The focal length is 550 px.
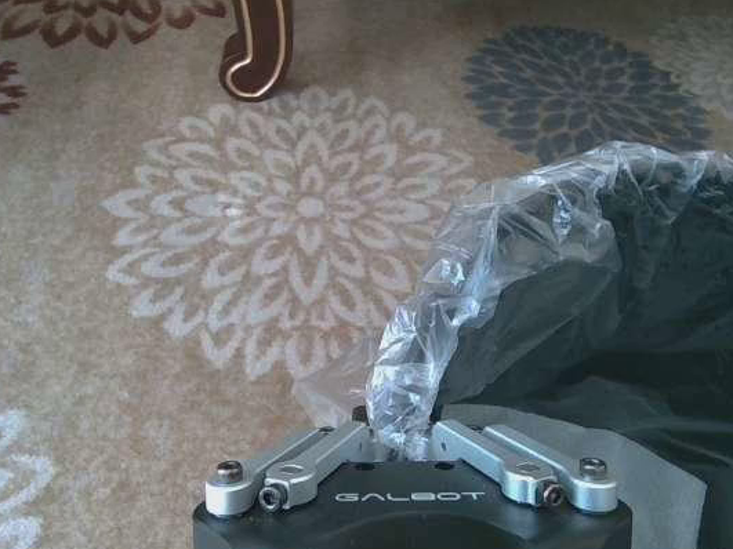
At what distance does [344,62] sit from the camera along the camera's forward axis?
2.636 feet

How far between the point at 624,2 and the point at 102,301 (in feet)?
3.33

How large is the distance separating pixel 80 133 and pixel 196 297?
286 millimetres

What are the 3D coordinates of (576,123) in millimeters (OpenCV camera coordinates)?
(301, -216, 784)

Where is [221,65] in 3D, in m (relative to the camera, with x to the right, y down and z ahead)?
(-0.187, -0.269, 0.705)

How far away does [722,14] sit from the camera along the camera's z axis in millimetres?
1014

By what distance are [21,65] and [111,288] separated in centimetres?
39.3

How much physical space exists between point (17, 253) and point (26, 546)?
0.962 feet

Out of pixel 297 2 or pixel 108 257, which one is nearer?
pixel 108 257

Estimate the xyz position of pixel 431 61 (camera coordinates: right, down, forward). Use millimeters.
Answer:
(98, -322, 830)

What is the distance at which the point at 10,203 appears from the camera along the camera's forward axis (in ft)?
1.94

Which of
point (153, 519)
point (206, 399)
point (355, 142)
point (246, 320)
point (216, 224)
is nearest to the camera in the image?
point (153, 519)

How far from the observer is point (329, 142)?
70.5 centimetres

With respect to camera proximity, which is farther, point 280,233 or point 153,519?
point 280,233

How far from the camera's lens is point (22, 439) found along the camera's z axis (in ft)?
1.49

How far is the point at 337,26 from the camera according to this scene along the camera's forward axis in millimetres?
854

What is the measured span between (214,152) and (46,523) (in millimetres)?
434

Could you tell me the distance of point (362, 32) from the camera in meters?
0.85

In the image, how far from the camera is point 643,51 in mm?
914

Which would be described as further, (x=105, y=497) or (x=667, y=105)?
(x=667, y=105)

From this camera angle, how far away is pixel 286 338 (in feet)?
1.76

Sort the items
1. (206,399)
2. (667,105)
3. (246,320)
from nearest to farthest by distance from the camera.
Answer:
(206,399) < (246,320) < (667,105)

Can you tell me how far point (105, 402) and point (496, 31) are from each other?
0.80 meters
